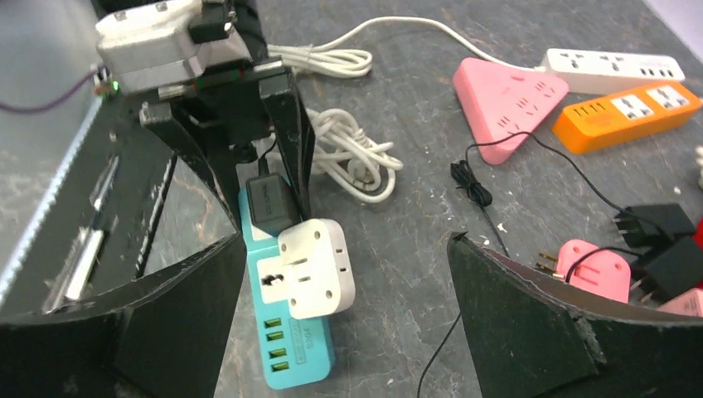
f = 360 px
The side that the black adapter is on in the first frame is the right.
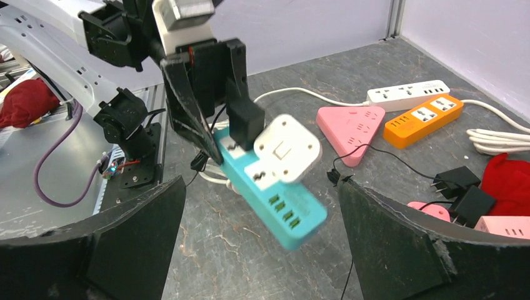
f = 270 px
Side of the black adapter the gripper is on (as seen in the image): left
